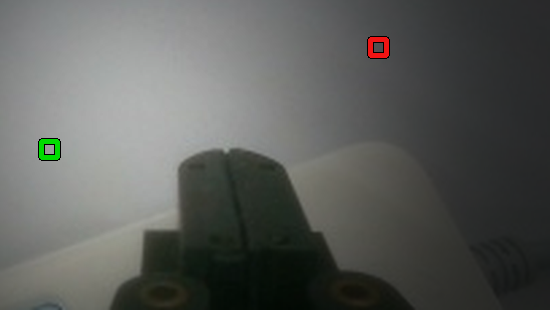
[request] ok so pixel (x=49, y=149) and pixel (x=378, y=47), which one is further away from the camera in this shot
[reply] Pixel (x=378, y=47), I'd say.
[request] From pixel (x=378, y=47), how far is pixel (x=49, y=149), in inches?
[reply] Around 4.1 inches, point to point.
